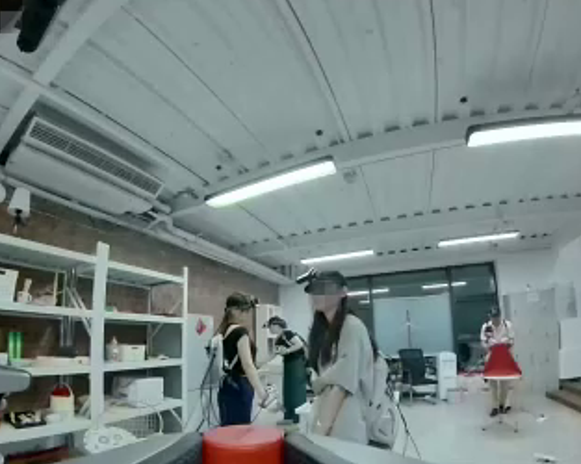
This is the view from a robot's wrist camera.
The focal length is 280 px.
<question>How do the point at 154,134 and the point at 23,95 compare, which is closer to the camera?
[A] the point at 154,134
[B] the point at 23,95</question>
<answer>[B] the point at 23,95</answer>
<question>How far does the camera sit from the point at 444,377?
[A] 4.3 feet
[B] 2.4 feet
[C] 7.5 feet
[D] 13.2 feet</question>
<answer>[D] 13.2 feet</answer>
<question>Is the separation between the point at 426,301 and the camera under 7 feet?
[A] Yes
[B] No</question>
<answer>[B] No</answer>
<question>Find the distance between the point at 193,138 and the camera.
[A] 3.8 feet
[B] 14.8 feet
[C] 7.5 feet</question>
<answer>[C] 7.5 feet</answer>
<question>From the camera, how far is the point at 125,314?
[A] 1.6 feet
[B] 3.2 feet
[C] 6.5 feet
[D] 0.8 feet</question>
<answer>[C] 6.5 feet</answer>
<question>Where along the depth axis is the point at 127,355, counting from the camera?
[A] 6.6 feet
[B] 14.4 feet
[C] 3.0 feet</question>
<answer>[A] 6.6 feet</answer>
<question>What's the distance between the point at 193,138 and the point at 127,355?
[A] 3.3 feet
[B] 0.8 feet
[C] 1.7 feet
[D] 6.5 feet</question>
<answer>[D] 6.5 feet</answer>
